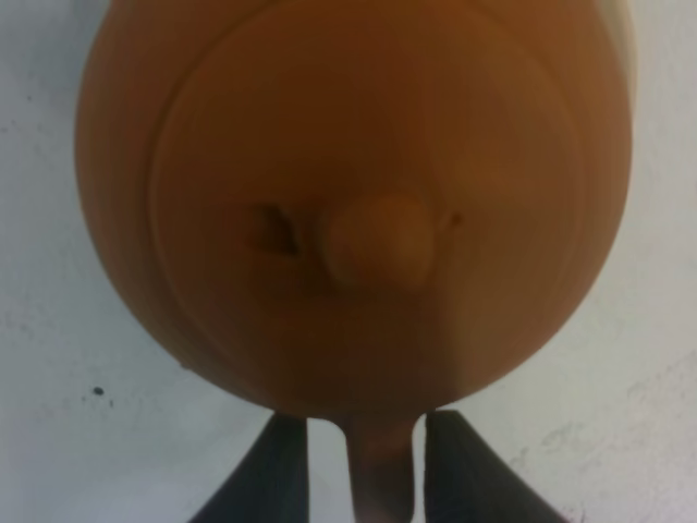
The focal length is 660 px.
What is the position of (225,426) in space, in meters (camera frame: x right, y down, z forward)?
(-0.034, 0.047, 0.185)

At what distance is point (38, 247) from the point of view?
163 mm

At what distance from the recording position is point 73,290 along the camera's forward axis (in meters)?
0.167

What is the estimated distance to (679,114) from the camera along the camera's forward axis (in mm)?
143

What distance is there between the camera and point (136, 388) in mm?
180

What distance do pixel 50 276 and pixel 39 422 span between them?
48mm

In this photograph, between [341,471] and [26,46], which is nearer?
[26,46]

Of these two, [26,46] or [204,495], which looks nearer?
[26,46]

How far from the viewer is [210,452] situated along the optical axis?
0.622ft

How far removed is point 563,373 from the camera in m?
0.174

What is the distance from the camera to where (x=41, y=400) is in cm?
18.3

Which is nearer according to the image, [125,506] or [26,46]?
[26,46]

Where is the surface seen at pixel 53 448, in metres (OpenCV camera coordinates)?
(-0.084, 0.054, 0.191)

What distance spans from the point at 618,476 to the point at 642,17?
0.123 metres

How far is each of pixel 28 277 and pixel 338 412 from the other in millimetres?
104

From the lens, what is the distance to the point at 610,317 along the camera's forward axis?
0.545 ft

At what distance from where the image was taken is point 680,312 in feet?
0.541

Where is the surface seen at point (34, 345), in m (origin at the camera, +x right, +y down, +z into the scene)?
(-0.082, 0.023, 0.175)

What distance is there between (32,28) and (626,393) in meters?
0.167

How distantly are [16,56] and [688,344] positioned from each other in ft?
0.563

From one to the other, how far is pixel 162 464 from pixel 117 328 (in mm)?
46
